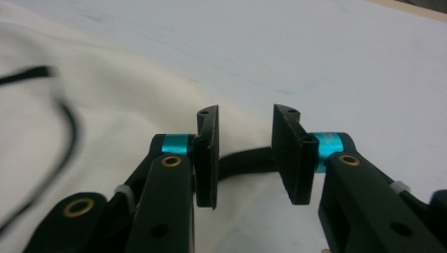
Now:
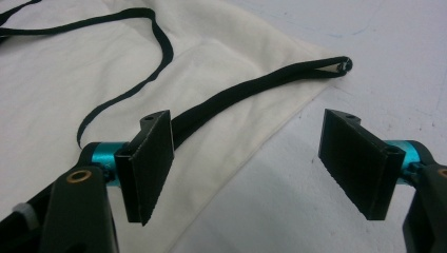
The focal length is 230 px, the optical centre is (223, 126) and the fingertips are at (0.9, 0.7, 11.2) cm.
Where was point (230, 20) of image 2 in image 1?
[152, 89]
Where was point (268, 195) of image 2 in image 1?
out of view
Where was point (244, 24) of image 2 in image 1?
[168, 94]
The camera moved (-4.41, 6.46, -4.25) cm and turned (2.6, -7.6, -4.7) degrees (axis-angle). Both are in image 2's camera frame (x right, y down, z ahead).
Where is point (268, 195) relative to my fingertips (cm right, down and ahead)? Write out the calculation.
Same point in image 1: out of view, so can't triangulate
Depth ≈ 12.6 cm
Right of the camera = (x - centre x) * depth / focal length = (268 - 223) * 12.6 / 230 = 2.5 cm
Down from the camera = (y - centre y) * depth / focal length = (195 - 126) * 12.6 / 230 = 3.8 cm
From the fingertips = (right, down, depth) - fingertips = (2.5, 3.8, 12.6) - (0.9, 0.7, 11.2) = (1.6, 3.1, 1.4) cm
Would the fingertips close on that exact spot? no
